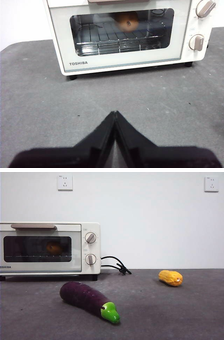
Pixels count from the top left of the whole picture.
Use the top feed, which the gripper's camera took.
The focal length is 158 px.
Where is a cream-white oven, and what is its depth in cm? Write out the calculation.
Location: (129, 60)
Endpoints: (53, 40), (208, 40)
Size in pixels = 208 - 53 = 155 px
Actual size ~ 35.4 cm
Depth = focal length * actual size / size in pixels = 158 * 35.4 / 155 = 36.1 cm
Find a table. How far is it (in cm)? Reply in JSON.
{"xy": [35, 101], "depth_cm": 34.0}
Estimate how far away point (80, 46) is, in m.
0.355
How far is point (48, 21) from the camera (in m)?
0.313
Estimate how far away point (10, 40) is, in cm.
71.4
